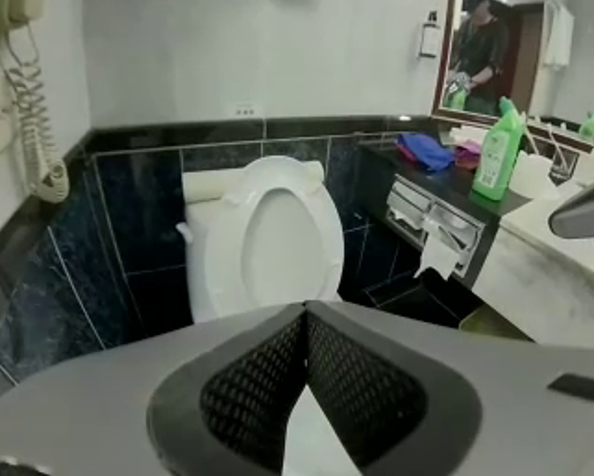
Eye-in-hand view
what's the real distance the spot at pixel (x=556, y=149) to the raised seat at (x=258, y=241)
My estimate is 104.1 centimeters.
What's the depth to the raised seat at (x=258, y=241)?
The depth is 68.5 centimeters.
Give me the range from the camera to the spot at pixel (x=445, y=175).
Approximately 71.4 centimeters.
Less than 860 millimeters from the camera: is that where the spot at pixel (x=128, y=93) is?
yes
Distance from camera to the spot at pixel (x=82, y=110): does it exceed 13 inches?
yes
